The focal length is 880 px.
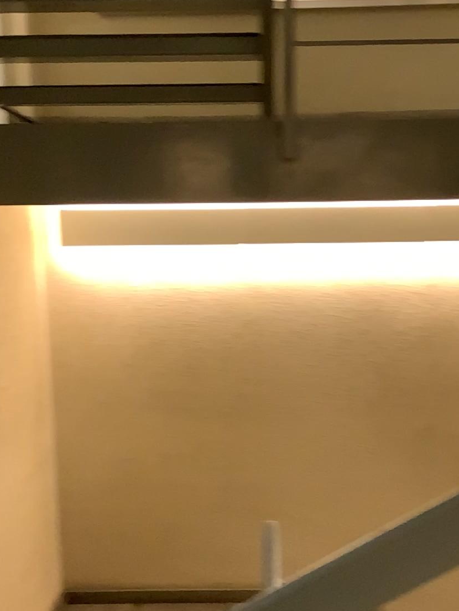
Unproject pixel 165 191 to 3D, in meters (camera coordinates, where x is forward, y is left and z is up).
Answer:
(3.98, 0.28, 0.51)

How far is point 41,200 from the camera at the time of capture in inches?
154

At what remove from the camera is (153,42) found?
354 cm

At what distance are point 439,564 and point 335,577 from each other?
13 centimetres

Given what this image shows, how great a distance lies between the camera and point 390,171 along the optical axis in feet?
12.9

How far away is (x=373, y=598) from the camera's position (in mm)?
1112

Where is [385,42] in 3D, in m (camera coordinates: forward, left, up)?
(3.76, -0.67, 1.12)

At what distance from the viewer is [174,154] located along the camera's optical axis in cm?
398

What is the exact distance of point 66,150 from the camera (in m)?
3.97

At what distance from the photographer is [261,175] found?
398 cm

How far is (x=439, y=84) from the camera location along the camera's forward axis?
3.80m

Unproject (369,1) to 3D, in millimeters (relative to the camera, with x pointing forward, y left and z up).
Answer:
(3692, -584, 1271)

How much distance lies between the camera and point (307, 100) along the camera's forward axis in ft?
12.6
